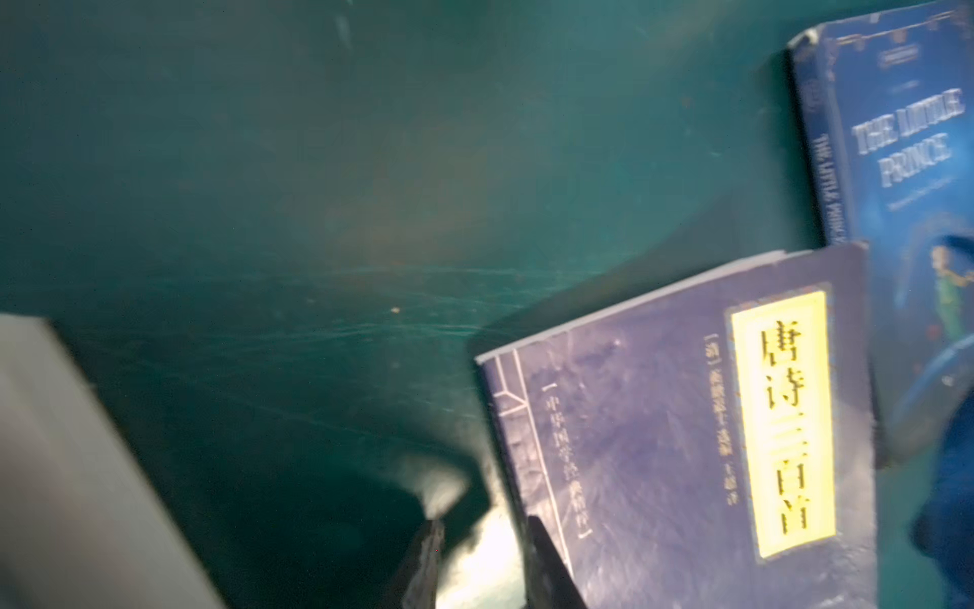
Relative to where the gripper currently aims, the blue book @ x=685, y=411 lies 65 millimetres right and 13 millimetres up.
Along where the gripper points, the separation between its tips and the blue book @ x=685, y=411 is 23 millimetres.
